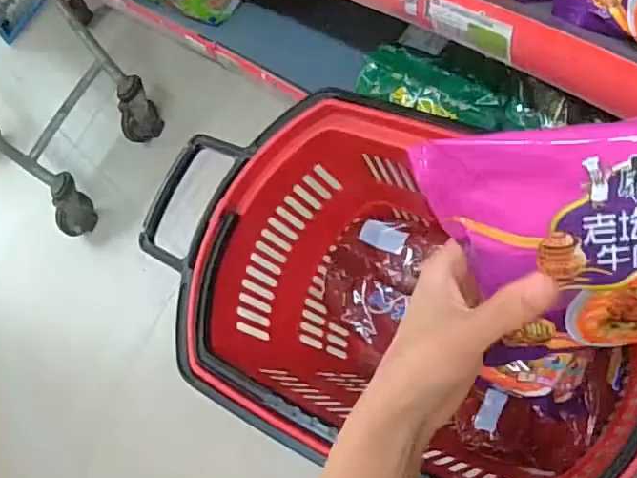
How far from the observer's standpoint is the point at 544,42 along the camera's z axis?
0.384 m

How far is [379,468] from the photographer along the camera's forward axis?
297 mm

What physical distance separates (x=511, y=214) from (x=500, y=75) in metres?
0.351

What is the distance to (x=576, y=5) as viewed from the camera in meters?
0.351

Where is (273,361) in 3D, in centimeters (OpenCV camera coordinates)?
(-5.5, 13.5, 65.8)

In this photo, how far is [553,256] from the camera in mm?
258

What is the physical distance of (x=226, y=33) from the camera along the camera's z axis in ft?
3.198

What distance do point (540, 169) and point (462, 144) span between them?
1.42 inches

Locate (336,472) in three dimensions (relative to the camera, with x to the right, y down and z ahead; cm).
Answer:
(0.4, 12.6, 30.5)

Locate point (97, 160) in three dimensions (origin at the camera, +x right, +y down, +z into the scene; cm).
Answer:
(-50.9, -17.1, 125.6)

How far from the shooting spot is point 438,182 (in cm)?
26.2

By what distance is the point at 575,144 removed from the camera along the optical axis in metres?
0.231

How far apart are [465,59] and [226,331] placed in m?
0.381

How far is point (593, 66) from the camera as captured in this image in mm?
362

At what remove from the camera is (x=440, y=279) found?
30.2cm
